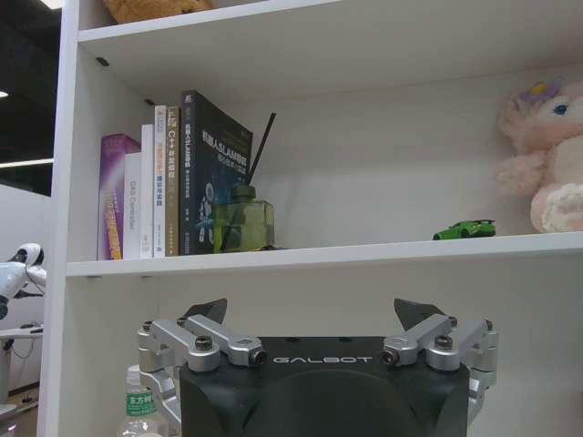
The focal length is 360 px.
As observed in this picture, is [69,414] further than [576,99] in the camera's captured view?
No

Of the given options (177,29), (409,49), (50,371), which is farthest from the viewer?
(409,49)

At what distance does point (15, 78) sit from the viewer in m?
4.014

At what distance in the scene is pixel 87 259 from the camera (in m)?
0.519

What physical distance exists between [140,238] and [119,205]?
0.068m

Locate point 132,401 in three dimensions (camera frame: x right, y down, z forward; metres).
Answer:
(-0.201, 0.228, 0.451)

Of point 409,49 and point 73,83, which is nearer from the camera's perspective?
point 73,83

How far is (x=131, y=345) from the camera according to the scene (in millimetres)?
605

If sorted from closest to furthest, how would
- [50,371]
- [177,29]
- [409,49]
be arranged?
[50,371] → [177,29] → [409,49]

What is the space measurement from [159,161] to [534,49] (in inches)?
25.01

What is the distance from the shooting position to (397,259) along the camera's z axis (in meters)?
0.423

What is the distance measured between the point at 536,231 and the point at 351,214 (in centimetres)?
31.5

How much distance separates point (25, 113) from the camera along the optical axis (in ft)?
15.956

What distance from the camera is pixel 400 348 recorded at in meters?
0.123

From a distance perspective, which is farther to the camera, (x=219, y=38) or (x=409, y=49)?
(x=409, y=49)

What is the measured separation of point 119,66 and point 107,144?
0.139 metres

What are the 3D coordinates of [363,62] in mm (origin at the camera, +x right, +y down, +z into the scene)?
(122, -271, 604)

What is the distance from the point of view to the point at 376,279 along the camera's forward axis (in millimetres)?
637

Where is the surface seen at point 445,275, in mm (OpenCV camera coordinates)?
(270, 93, 619)

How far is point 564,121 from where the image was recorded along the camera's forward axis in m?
0.527

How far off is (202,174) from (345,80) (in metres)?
0.322

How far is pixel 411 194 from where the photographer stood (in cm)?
65.1

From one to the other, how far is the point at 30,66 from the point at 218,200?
4.701 metres
